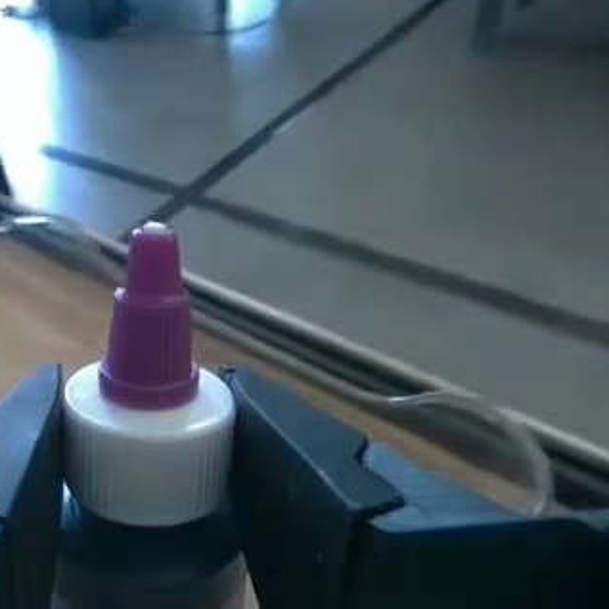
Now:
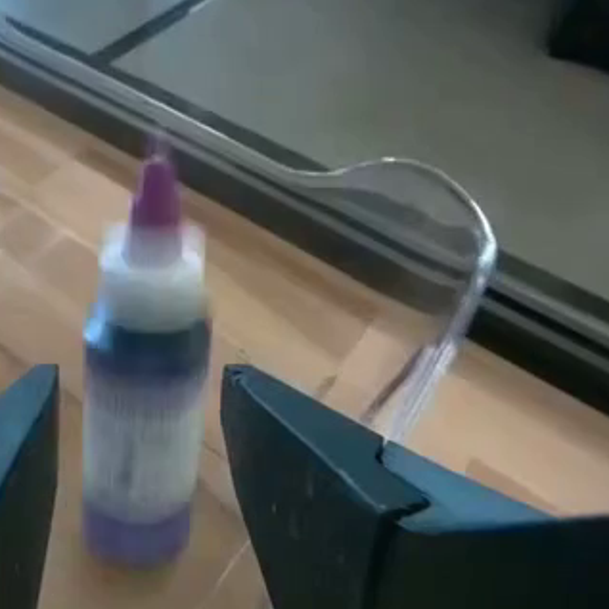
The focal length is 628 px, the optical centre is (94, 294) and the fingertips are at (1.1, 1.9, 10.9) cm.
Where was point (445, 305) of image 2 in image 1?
[521, 476]
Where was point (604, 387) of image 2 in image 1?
out of view
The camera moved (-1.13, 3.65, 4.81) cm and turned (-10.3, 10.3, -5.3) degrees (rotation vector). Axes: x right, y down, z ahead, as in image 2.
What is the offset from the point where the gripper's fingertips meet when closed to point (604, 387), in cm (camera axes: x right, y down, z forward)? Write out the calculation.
Same point in image 1: out of view, so can't triangulate
Estimated depth ≈ 24.7 cm
Right of the camera ≈ 20.4 cm
Down from the camera ≈ 3.7 cm
Offset = (right, down, depth) − fingertips = (20.4, 3.7, 24.7) − (1.1, 1.9, 10.9) = (19.3, 1.8, 13.8) cm
Between the fingers? no
